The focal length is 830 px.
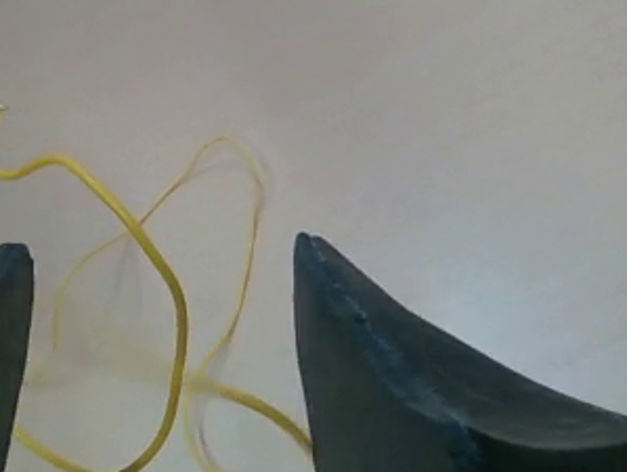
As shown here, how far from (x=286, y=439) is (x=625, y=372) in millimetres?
141

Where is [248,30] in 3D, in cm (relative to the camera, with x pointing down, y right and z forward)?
(-13.5, -4.3, 53.5)

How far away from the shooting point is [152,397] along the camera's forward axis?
41.1cm

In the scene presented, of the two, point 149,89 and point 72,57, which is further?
point 72,57

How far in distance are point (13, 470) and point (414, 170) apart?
254 millimetres

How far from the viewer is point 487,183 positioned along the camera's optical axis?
41.5 centimetres

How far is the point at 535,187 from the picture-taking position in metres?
0.405

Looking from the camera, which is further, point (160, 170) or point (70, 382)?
point (160, 170)

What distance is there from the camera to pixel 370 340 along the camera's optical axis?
99mm

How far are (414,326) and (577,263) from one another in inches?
11.51

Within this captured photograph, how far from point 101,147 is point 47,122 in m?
0.062

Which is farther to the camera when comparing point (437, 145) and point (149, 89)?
point (149, 89)

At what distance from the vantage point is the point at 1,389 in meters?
0.122

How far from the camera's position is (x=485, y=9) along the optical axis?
476 mm

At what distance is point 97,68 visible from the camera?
56.9 centimetres

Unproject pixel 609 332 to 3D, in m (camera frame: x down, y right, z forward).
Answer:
(0.038, 0.118, 0.360)

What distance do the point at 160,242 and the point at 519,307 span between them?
0.639ft

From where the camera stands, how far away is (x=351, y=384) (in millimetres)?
107

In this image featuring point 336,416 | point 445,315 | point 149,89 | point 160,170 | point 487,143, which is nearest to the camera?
point 336,416

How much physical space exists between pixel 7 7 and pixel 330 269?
2.039 feet

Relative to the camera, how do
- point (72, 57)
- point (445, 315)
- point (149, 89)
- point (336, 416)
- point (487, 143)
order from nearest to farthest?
point (336, 416) → point (445, 315) → point (487, 143) → point (149, 89) → point (72, 57)

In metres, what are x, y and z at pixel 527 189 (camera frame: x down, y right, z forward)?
(-0.023, 0.099, 0.407)

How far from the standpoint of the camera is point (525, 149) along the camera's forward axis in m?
0.418
